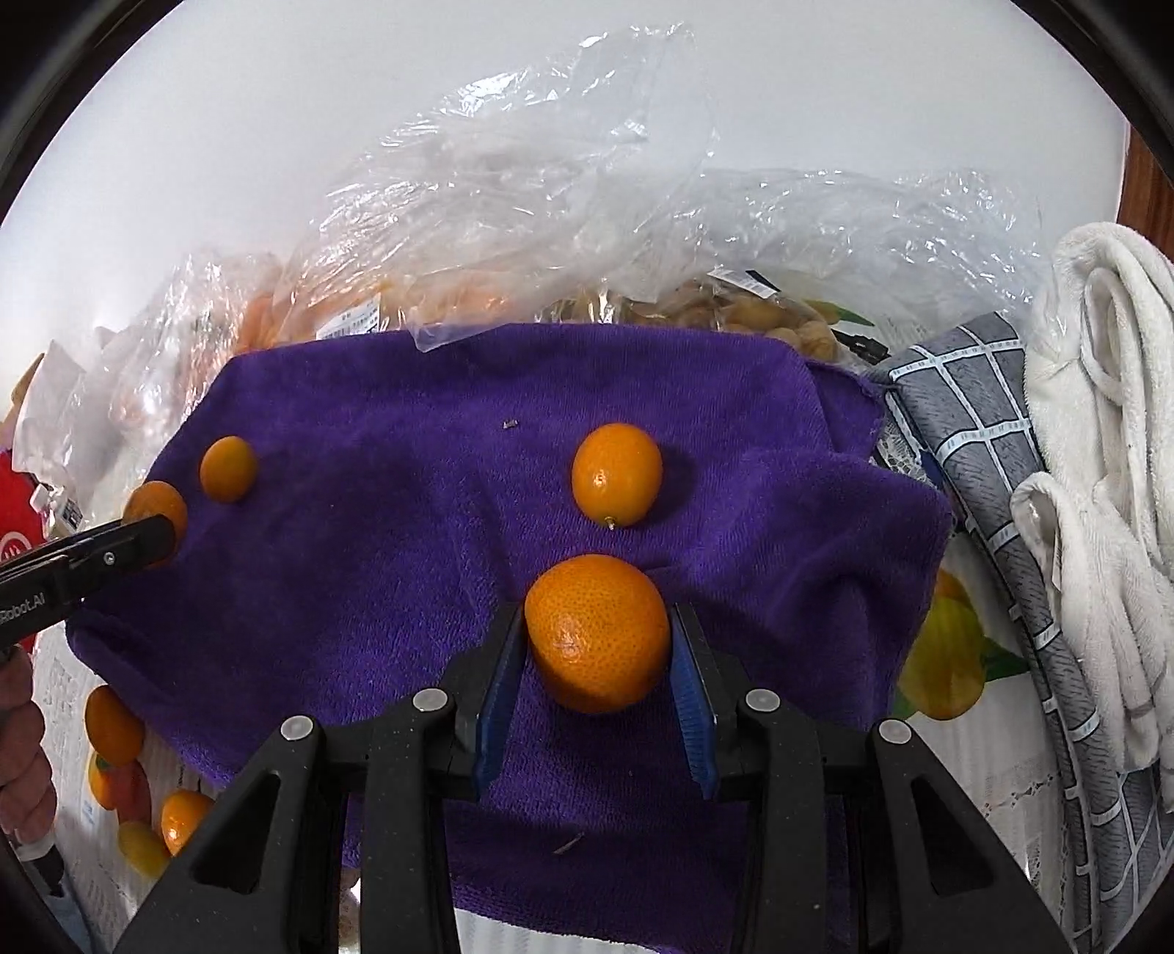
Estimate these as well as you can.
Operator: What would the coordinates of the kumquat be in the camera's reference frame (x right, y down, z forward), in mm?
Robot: (7, -8, 146)
